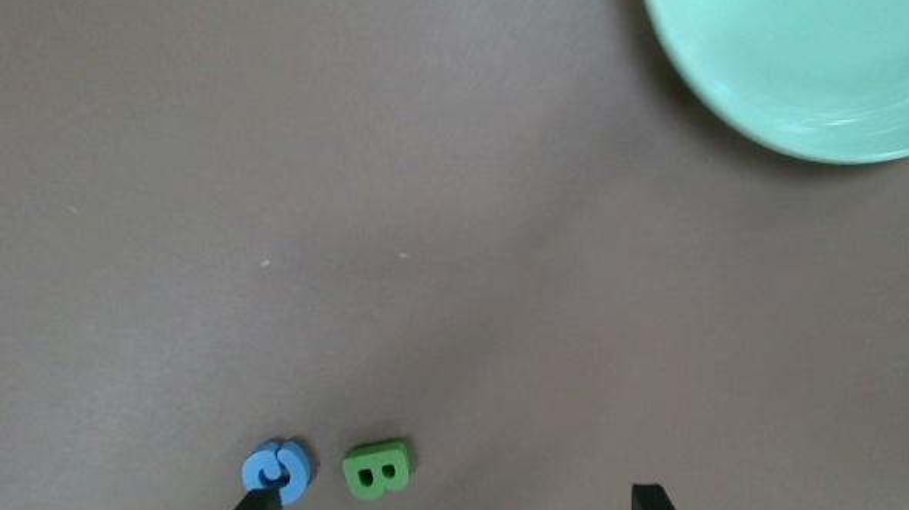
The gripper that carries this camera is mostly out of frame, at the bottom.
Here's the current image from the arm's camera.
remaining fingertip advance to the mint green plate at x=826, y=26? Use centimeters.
11.6 centimeters
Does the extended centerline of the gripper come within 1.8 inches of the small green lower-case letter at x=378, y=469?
No
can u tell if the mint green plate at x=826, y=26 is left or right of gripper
Right
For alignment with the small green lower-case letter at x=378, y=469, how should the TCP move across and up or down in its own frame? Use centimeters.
Left: 4.7 centimeters; down: 4.9 centimeters
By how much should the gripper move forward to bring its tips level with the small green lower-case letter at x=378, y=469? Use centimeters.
12.7 centimeters
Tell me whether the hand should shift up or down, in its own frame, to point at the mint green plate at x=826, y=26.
Up
